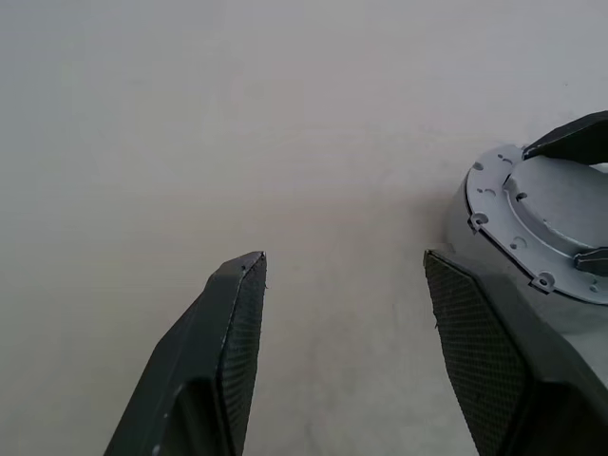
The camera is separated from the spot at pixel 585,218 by 6.7 in.
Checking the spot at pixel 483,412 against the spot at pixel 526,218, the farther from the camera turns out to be the spot at pixel 526,218.
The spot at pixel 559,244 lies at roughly 6.5 in from the camera.
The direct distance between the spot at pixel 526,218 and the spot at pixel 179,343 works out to 6.6 in.
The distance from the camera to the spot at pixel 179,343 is 2.5 in.
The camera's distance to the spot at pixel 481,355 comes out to 2.7 in.
